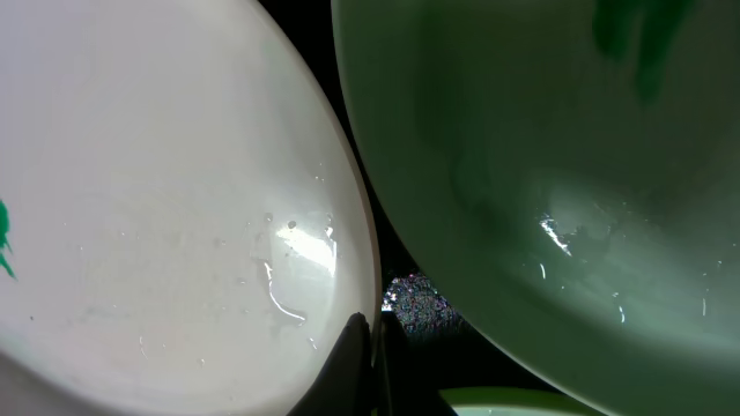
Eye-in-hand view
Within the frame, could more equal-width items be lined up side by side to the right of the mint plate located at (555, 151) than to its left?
No.

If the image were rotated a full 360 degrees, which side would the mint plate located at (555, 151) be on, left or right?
Right.

